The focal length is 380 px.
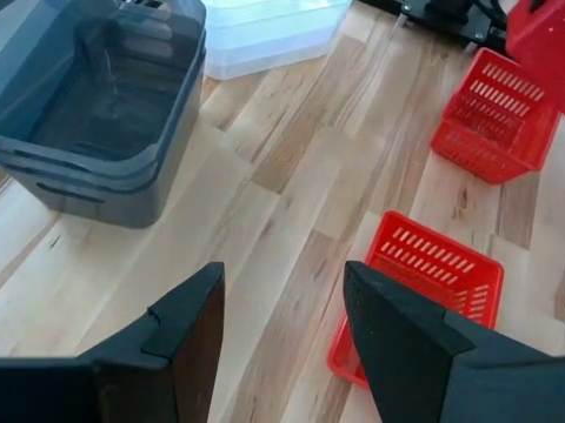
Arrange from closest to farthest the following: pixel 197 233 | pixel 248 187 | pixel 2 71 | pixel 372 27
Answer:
pixel 2 71
pixel 197 233
pixel 248 187
pixel 372 27

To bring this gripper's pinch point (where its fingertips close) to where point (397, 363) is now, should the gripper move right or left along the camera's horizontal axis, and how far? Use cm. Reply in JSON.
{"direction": "right", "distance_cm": 2.1}

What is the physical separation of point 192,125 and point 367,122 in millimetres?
215

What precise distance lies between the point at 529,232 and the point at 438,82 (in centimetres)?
22.9

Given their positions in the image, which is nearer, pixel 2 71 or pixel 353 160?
pixel 2 71

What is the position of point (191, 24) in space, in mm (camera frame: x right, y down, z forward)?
(-90, -184, 366)

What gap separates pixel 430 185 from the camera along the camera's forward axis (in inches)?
17.80

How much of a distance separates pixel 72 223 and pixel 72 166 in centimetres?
11.6

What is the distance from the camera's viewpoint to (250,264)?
0.37m

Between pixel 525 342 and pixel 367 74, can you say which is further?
pixel 367 74

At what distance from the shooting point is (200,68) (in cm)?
36.7

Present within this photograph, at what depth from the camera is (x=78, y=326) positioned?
1.036 feet

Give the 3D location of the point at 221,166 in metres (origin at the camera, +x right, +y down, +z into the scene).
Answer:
(-0.067, -0.050, 0.416)

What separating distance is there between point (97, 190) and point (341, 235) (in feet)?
0.78

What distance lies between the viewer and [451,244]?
0.35 metres

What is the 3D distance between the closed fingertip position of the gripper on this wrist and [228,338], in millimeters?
248

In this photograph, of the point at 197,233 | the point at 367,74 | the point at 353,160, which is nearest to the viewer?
the point at 197,233

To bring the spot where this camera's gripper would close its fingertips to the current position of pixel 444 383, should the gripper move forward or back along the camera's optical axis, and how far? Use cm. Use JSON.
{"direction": "back", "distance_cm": 4.7}

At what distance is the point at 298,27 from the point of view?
1.498ft

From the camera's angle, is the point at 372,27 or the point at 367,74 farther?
the point at 372,27

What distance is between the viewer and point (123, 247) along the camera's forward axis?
355 mm

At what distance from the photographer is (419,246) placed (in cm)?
36.9

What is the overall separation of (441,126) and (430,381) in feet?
1.37

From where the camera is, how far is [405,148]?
47.2 cm

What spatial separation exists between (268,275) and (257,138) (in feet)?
0.54

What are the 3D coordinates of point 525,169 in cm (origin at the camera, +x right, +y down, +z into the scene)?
(25.6, -4.4, 42.0)

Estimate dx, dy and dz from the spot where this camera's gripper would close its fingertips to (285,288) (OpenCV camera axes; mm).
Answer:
(0, 54, 255)
